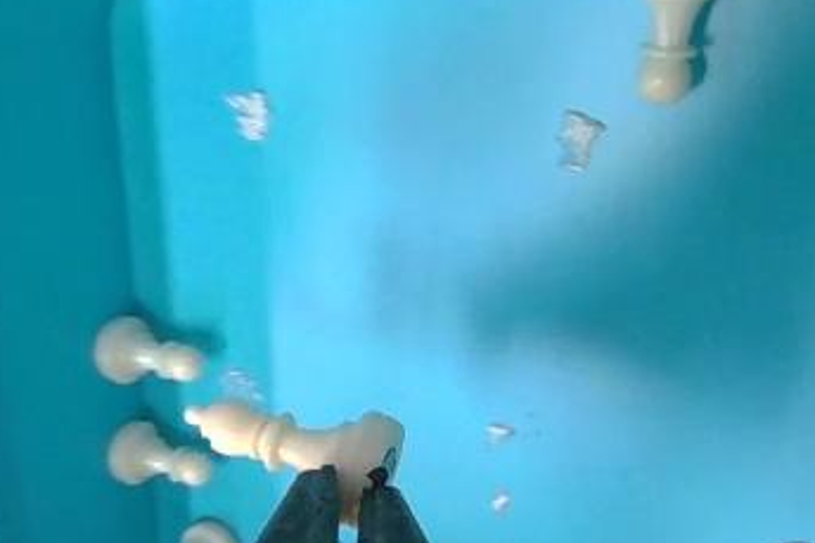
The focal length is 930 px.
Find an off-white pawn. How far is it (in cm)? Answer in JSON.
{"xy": [129, 352], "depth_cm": 21.2}
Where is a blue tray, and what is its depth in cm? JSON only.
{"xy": [733, 373], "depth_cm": 16.4}
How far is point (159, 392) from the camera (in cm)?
22.8
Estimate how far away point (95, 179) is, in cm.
20.1
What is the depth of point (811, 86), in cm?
14.1
